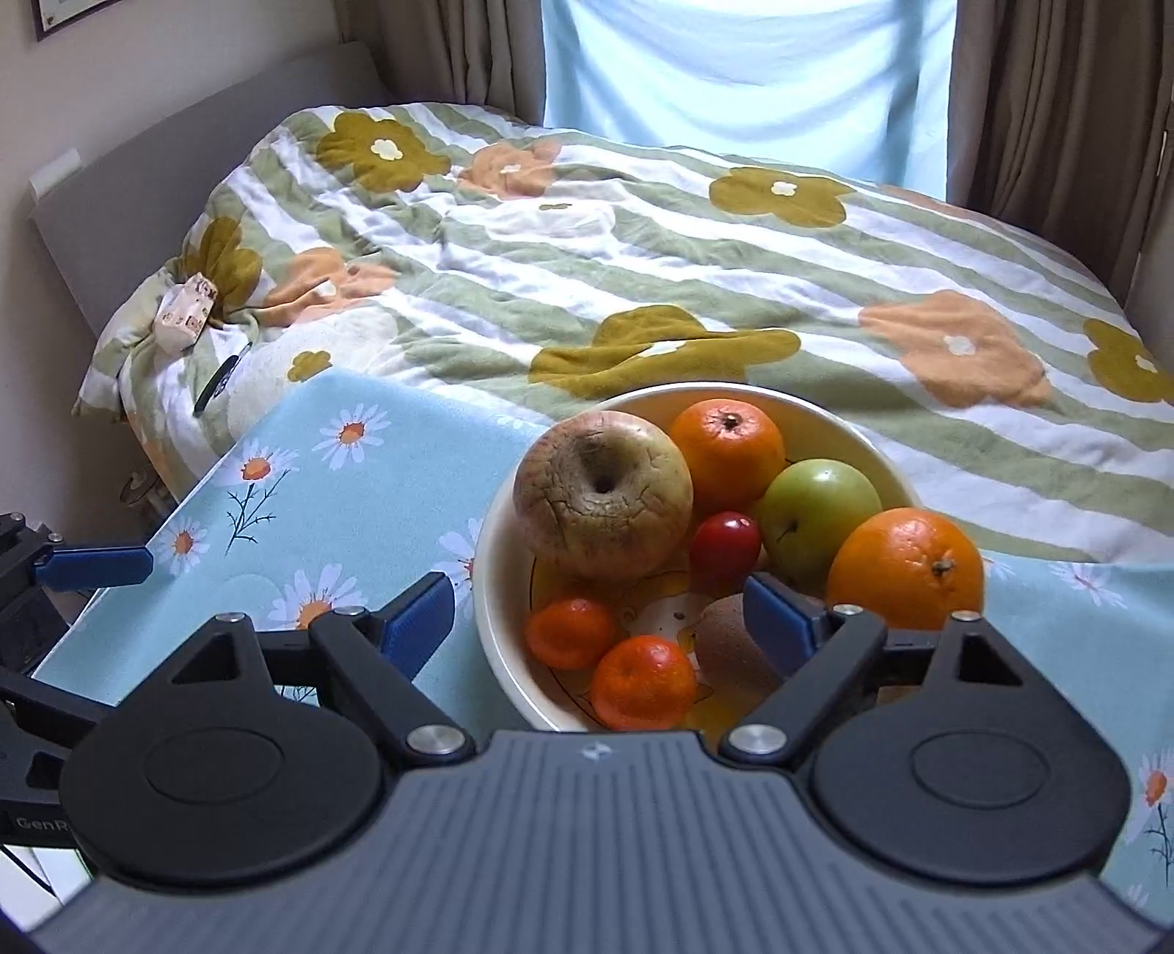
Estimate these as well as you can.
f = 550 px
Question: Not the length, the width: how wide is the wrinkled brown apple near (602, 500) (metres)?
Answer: 0.072 metres

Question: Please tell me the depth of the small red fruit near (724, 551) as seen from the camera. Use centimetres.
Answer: 22.0 centimetres

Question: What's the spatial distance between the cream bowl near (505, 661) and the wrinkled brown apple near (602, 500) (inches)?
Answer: 2.8 inches

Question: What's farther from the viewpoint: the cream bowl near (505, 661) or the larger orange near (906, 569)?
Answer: The cream bowl

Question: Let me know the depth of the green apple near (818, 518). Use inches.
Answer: 8.1 inches

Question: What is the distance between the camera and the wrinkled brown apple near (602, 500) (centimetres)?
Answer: 20.6 centimetres

